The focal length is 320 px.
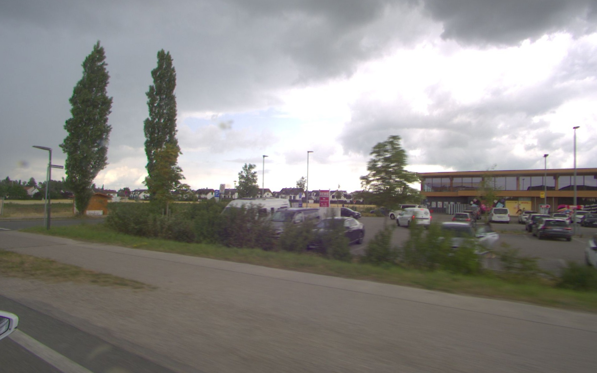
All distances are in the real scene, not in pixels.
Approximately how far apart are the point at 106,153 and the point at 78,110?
13.2ft

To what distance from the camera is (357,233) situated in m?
18.4

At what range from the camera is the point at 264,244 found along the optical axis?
15.2m

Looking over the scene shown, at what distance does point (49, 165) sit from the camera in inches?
725

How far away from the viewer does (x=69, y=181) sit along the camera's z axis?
28.6 m

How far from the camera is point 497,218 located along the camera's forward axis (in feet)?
125

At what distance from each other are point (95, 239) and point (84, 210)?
66.5 ft

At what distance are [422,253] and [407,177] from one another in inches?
105

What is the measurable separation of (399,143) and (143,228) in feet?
44.2

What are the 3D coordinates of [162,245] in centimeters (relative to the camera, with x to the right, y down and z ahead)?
(-467, 197, 1116)

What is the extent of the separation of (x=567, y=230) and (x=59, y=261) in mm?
26510

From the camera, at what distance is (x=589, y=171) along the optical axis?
2087 inches

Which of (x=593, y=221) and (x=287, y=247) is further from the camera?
(x=593, y=221)

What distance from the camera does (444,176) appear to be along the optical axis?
66.8m

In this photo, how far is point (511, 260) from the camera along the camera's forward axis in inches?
375

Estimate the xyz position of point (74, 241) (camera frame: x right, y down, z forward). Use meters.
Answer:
(-8.64, 2.06, 12.61)

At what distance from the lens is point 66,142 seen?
28638 millimetres

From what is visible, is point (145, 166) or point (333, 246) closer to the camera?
point (333, 246)

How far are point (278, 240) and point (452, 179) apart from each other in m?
61.0

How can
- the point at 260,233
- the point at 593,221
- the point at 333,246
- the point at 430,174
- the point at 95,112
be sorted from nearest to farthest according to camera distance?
1. the point at 333,246
2. the point at 260,233
3. the point at 95,112
4. the point at 593,221
5. the point at 430,174

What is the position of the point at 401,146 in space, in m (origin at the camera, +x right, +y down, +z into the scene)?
(3.94, -1.47, 12.25)

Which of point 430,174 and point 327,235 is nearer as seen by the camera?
point 327,235

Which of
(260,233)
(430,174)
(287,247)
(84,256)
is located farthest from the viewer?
(430,174)
